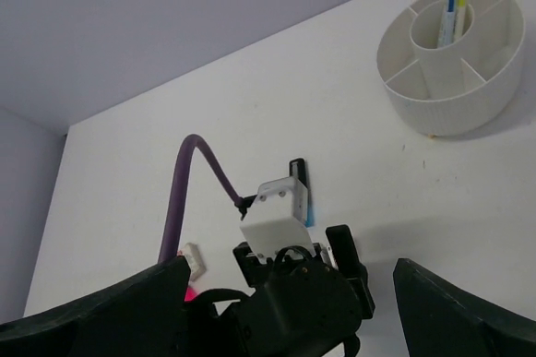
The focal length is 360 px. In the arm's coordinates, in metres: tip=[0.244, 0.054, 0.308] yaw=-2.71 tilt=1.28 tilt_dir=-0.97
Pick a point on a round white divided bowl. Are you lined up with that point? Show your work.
Round white divided bowl: at (447, 89)
Spot straight below the gripper: (428, 322)
Error right in the picture: about 0.060 m
Error up in the picture: about 0.242 m
Picture right, in the arm's axes = (cos(yaw), sin(yaw)) = (cos(-2.71), sin(-2.71)) = (-0.908, -0.418)
Picture up, in the arm's axes = (-sin(yaw), cos(yaw)) = (0.418, -0.908)
Move = error right * picture right + error up * picture up = 0.060 * (-0.908, -0.418) + 0.242 * (0.418, -0.908) = (0.047, -0.245) m
Target = tip + move = (0.244, 0.054) + (0.047, -0.245) = (0.291, -0.191) m
Distance to move = sqrt(0.047^2 + (-0.245)^2) = 0.249 m
Lined up (within 0.02 m)? 0.249 >= 0.02, so no
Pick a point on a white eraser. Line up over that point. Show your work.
White eraser: at (194, 253)
Spot straight below the gripper: (428, 322)
Error right in the picture: about -0.337 m
Error up in the picture: about 0.114 m
Picture right, in the arm's axes = (cos(yaw), sin(yaw)) = (cos(-2.71), sin(-2.71)) = (-0.908, -0.418)
Picture up, in the arm's axes = (-sin(yaw), cos(yaw)) = (0.418, -0.908)
Move = error right * picture right + error up * picture up = -0.337 * (-0.908, -0.418) + 0.114 * (0.418, -0.908) = (0.354, 0.037) m
Target = tip + move = (0.244, 0.054) + (0.354, 0.037) = (0.598, 0.091) m
Distance to move = sqrt(0.354^2 + 0.037^2) = 0.356 m
Already lined up (within 0.02 m)? 0.356 >= 0.02, so no
